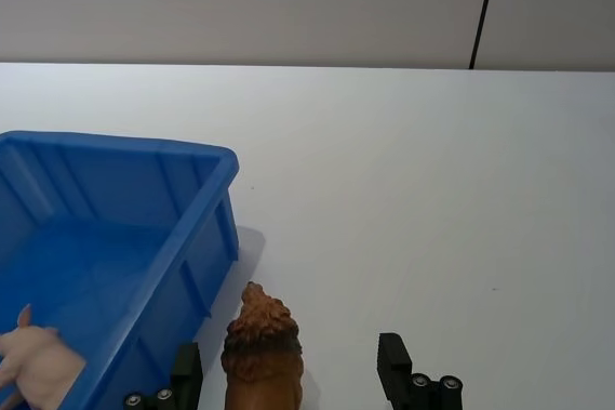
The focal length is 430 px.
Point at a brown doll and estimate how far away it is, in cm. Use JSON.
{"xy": [261, 357], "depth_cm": 16.6}
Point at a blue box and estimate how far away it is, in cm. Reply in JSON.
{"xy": [102, 230], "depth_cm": 31.2}
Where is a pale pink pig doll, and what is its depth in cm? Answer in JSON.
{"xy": [42, 366], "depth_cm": 20.1}
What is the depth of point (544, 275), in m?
0.256
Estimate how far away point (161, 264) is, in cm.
19.5
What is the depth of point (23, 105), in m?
0.480
